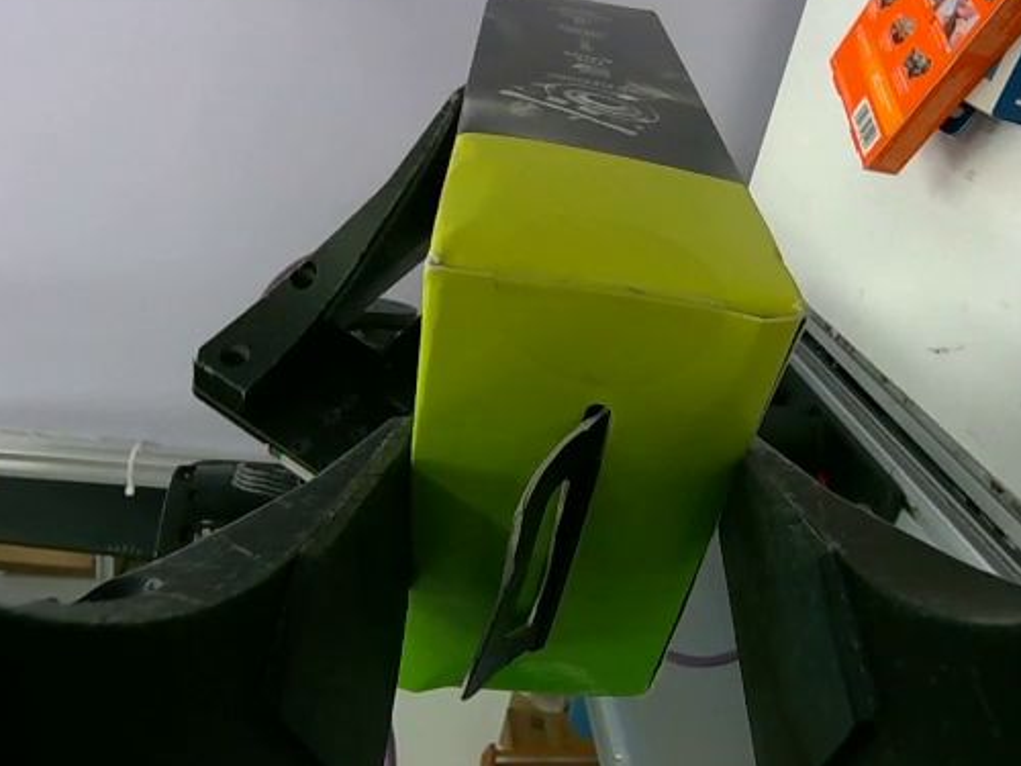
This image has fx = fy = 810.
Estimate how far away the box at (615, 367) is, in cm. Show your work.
Actual span ≈ 5.2 cm
Opposite edges: (424, 329), (766, 397)
Span in pixels = √((766 - 424)² + (397 - 329)²) = 349 px
Distance = focal length × actual span / span in pixels = 810 × 5.2 / 349 = 12.1 cm
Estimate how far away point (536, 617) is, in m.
0.134
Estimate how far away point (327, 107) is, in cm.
70.2
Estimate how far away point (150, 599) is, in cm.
6.8
